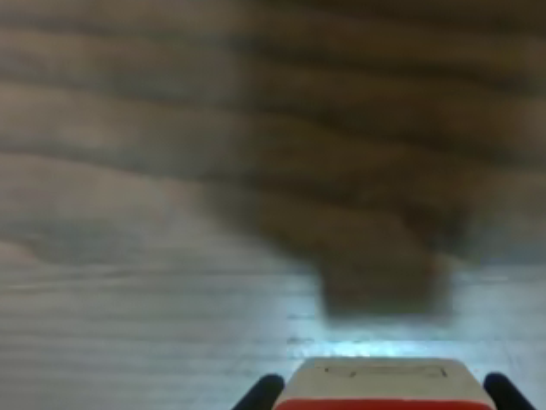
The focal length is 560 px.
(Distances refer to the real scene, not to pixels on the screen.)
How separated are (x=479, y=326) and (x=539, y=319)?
13 mm

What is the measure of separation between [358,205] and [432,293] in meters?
0.025

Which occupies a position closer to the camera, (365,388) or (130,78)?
(365,388)

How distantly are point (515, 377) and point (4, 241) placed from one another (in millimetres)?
115

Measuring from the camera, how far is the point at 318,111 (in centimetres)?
11.0

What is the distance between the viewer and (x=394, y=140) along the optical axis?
0.109 m

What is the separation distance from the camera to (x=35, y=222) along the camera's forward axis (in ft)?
0.418

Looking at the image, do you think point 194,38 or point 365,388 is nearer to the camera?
point 365,388

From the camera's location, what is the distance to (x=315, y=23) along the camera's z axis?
0.106 metres

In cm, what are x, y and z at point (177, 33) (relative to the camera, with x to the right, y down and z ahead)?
(-1.7, -3.2, 11.1)

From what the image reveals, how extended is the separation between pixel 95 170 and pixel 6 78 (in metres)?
0.024

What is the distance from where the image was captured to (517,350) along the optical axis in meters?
0.117

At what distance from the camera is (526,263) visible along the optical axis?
0.364 feet

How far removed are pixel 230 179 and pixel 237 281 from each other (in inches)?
0.88

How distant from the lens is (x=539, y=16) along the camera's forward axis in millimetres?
98

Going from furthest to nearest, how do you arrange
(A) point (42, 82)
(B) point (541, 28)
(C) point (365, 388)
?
(A) point (42, 82), (B) point (541, 28), (C) point (365, 388)

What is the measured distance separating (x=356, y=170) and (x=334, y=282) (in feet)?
0.082

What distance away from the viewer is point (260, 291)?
0.123 m

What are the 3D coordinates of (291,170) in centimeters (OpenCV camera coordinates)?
(0.4, -0.7, 11.4)

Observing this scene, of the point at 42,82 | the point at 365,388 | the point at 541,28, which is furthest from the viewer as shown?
the point at 42,82

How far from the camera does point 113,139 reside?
119mm

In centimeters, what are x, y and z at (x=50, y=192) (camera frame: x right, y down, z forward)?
(-4.4, -0.2, 12.5)

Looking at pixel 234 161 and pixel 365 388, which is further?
pixel 234 161
